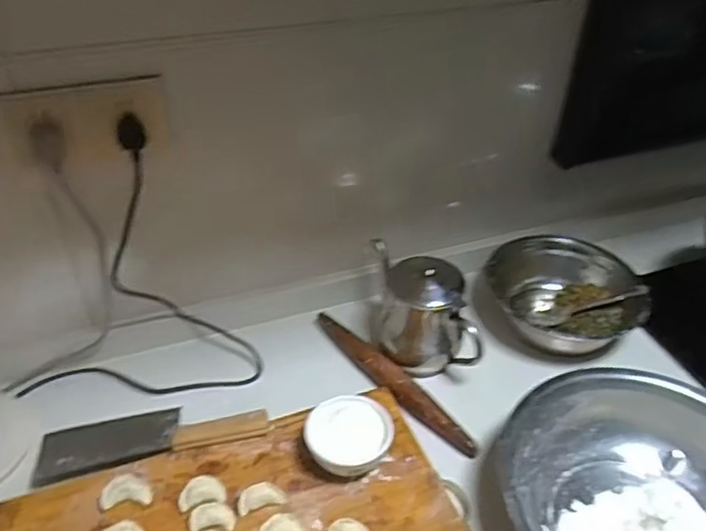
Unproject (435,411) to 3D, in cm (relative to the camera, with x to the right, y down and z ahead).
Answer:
(10.6, 18.8, 81.5)

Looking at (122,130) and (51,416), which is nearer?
(122,130)

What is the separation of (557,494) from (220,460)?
0.403 meters

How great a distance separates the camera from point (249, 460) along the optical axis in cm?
75.5

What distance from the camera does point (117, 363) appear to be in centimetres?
88.8

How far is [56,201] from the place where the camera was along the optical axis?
2.493 feet

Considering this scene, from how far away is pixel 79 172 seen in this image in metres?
0.736

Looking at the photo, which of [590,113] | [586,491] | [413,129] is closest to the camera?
[586,491]

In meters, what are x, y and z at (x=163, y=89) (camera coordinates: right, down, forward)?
(-0.302, -0.280, 1.012)

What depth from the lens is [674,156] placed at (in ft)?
4.793

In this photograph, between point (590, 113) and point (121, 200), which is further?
point (590, 113)

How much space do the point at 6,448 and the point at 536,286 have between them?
0.778 meters

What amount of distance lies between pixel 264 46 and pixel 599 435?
793mm

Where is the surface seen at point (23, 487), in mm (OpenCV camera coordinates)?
(-391, 263, 754)

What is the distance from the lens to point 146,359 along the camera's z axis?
2.940 ft

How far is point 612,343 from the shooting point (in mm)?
948

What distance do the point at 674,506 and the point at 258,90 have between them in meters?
0.866

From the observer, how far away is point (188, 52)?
101.3 cm

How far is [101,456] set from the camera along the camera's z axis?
2.458ft

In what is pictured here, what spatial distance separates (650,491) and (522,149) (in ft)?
2.250

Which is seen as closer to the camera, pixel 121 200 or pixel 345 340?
pixel 121 200

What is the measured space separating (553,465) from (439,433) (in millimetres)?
145

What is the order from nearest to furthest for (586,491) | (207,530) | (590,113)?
(207,530)
(586,491)
(590,113)
